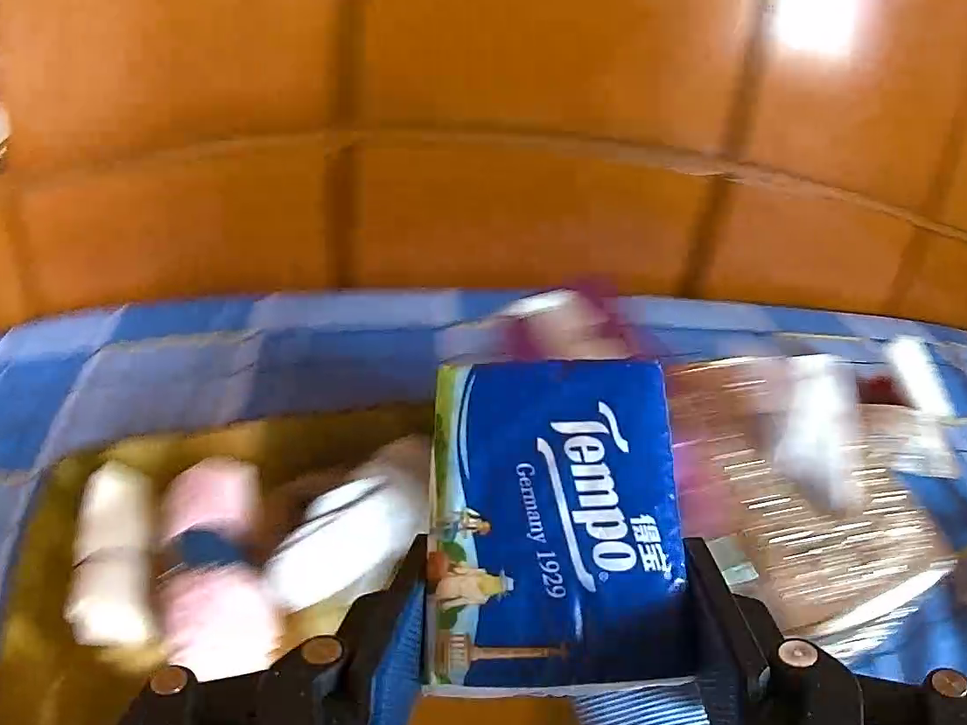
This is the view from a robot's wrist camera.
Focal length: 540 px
**Question:** How wide does the hand have to open to take the blue Tempo tissue pack?
**Answer:** It's about 49 millimetres across.

**Question:** Depth-wise, which is further back, the patterned silver box or the blue Tempo tissue pack?
**Answer:** The patterned silver box is the more distant one.

